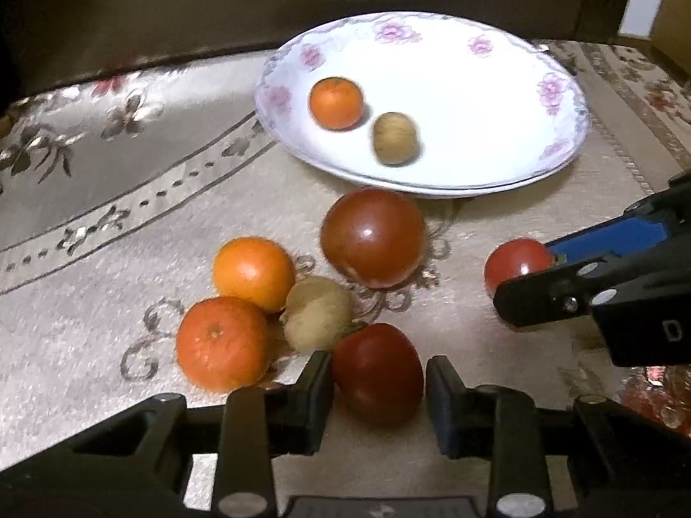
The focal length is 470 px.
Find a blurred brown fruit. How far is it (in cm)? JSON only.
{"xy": [394, 137], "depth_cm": 21.8}
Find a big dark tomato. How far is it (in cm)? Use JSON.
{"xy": [374, 237], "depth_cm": 17.5}
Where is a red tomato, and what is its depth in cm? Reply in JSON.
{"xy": [377, 374], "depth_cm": 13.6}
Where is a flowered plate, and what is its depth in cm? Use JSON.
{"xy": [561, 94], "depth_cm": 25.1}
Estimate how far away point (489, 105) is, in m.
0.273
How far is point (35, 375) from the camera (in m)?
0.156
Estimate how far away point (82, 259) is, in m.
0.196
